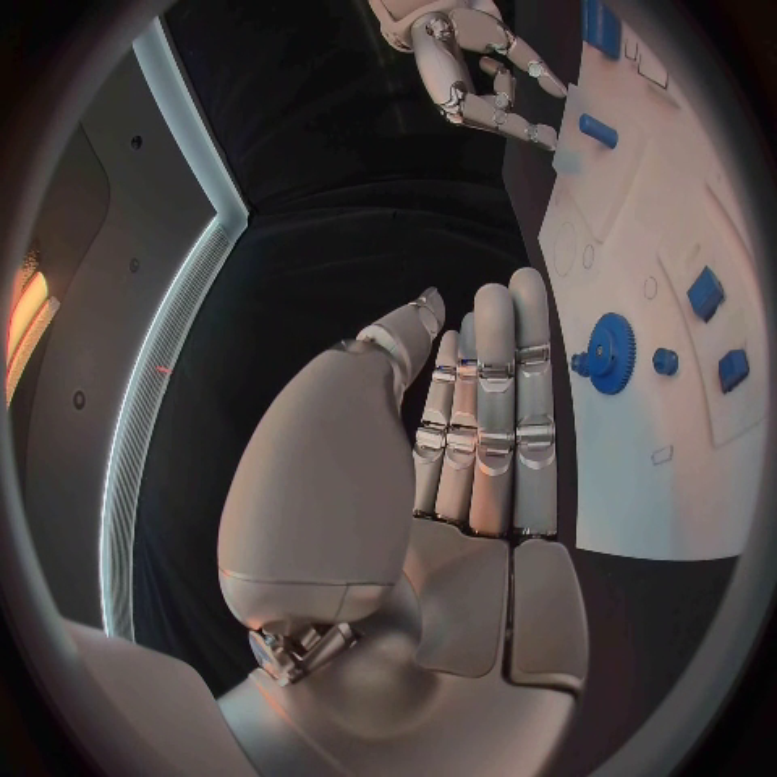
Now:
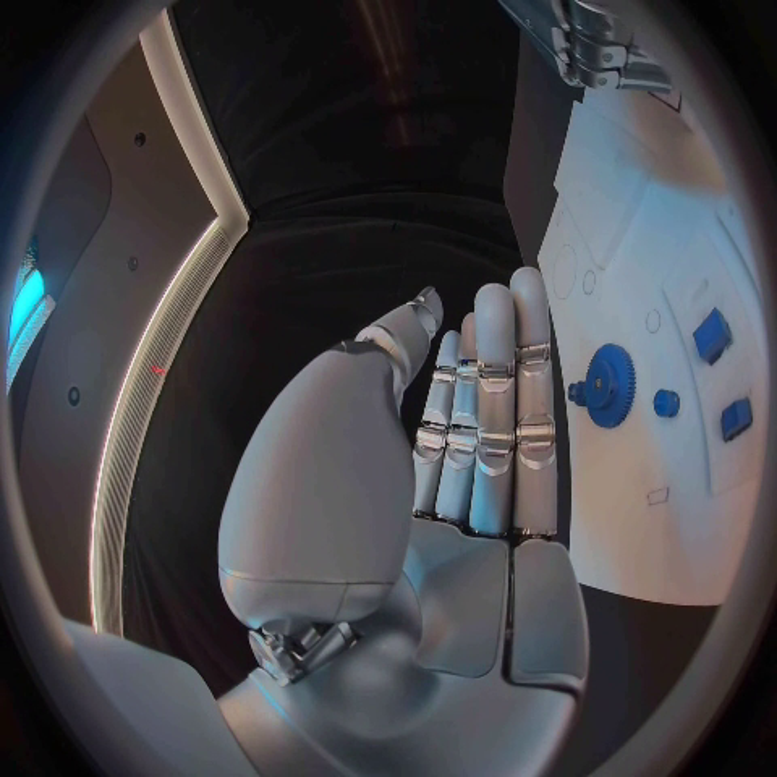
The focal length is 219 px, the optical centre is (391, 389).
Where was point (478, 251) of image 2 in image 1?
[478, 236]
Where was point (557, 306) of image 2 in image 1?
[558, 283]
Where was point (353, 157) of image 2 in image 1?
[351, 148]
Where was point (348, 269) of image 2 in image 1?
[350, 258]
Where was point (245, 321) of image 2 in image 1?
[247, 315]
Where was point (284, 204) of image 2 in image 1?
[282, 198]
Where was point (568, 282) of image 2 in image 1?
[568, 258]
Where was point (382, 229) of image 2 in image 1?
[383, 217]
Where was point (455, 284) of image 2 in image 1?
[456, 268]
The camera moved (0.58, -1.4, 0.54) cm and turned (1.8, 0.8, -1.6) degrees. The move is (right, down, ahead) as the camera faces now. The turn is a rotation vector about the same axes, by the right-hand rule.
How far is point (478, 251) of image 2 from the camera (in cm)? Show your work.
In image 1: (478, 236)
Lens distortion: too large to triangulate
Depth by eye ≈ 72.0 cm
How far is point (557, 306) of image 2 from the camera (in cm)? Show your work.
In image 1: (558, 283)
Lens distortion: too large to triangulate
Depth by eye ≈ 25.0 cm
